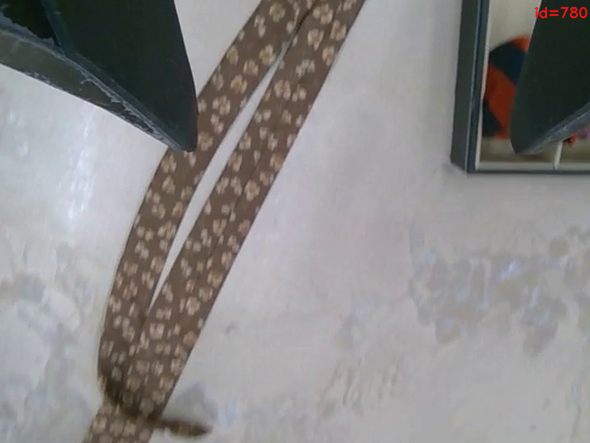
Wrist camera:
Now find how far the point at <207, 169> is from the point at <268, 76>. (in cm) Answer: ~8.8 cm
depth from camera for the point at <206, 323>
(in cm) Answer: ~46.1 cm
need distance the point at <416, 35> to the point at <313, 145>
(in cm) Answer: ~11.4 cm
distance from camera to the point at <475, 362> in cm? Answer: ~46.5 cm
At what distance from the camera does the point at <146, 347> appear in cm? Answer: ~46.3 cm
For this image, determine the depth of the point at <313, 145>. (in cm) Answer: ~41.7 cm
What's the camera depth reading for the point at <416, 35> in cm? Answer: ~39.2 cm
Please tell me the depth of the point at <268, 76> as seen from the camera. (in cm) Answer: ~40.4 cm
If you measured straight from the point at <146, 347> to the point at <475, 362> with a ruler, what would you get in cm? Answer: ~29.3 cm
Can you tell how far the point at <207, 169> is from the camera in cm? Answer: ~42.5 cm
